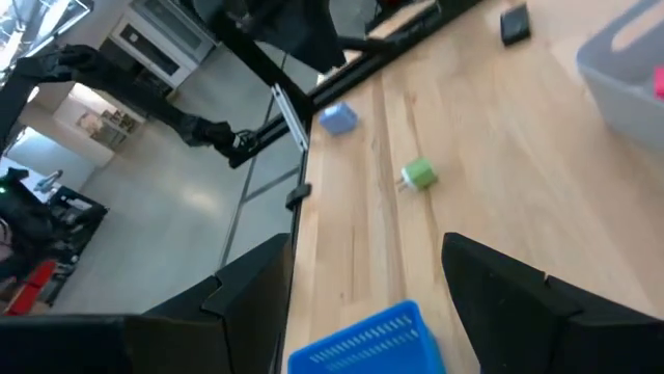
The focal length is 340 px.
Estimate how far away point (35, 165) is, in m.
4.342
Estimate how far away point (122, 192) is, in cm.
458.4
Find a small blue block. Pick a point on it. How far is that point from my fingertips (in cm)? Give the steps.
Where the fingertips would meet: at (366, 247), depth ≈ 10.9 cm
Small blue block: at (339, 117), depth ≈ 61.1 cm
Forward = object depth - fingertip depth = 61.1 - 10.9 = 50.2 cm
Right of the fingertips ≈ 0.1 cm
Down from the fingertips ≈ -14.9 cm
Distance = √(forward² + right² + down²) = √(50.2² + 0.1² + (-14.9)²) = 52.4 cm
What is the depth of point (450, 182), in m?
0.407
